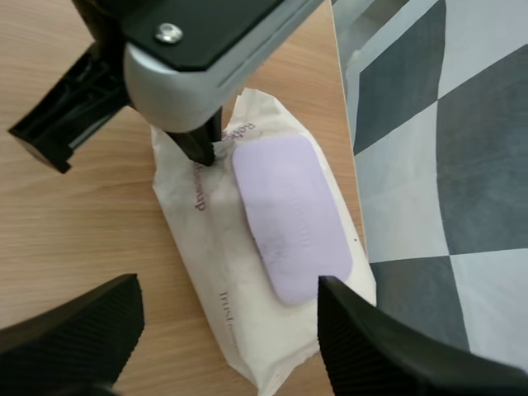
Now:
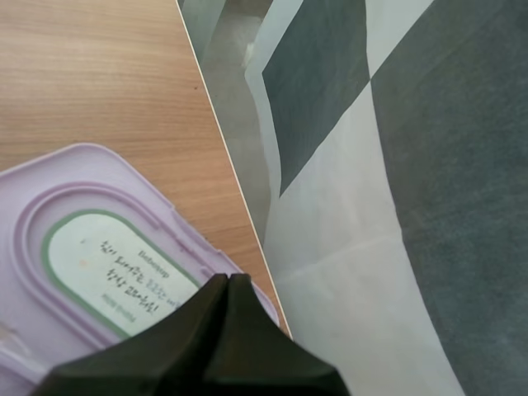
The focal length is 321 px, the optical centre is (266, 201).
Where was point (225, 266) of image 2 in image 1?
[332, 183]
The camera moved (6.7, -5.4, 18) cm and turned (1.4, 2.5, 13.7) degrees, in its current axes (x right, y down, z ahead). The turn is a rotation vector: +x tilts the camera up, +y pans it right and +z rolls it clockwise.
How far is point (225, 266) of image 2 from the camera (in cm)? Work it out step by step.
Match in image 1: (332, 183)
Lens distortion: small
Corrected for the turn = (332, 183) rotated by (-1.4, -2.5, -13.7) degrees = (312, 178)
Shift in y = 178 - 266 = -88 px
Pixels from centre = 178 - 201 = -23 px
Depth = (focal length * move down - pixels from centre * move ahead) / shift = (321 * (-5.4) - (-23) * 18) / (-88) = (-1733.4 - (-414)) / (-88) = -1319.4 / (-88) = 15.0 cm
